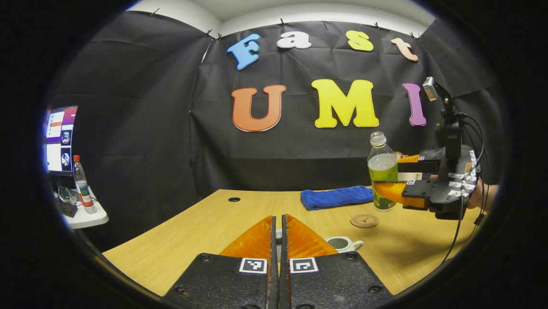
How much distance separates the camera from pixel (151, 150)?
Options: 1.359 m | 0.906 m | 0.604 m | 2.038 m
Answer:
0.604 m
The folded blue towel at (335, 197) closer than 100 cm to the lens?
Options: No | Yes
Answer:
Yes
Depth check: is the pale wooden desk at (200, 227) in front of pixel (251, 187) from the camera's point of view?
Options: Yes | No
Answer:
Yes
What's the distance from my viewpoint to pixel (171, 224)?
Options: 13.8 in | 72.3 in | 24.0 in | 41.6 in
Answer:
13.8 in
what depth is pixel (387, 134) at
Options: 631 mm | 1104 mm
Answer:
631 mm
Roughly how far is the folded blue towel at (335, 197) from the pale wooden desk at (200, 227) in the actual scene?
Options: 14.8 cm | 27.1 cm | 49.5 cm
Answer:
49.5 cm
